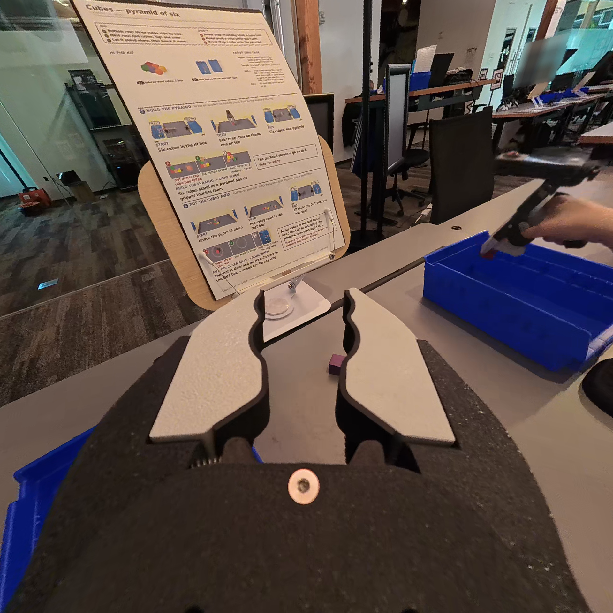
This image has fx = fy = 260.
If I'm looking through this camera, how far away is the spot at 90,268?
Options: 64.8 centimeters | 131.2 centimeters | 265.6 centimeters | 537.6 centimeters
265.6 centimeters
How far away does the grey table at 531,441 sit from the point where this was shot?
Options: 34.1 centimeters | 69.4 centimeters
34.1 centimeters
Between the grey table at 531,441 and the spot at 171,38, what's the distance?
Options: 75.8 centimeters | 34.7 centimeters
75.8 centimeters
